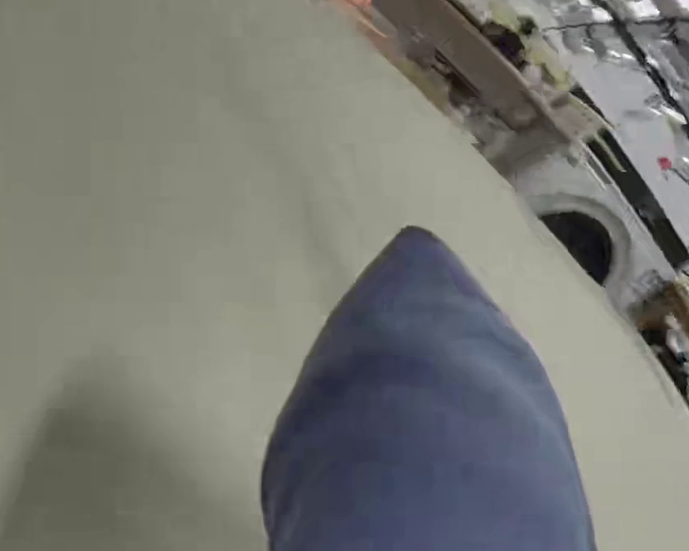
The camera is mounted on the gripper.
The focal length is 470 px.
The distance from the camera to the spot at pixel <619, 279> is 140 cm.
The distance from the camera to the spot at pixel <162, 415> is 16 cm.
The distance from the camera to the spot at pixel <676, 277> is 133 cm.
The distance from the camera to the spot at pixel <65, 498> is 12 cm.
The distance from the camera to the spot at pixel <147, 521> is 13 cm.
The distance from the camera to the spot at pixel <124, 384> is 16 cm.
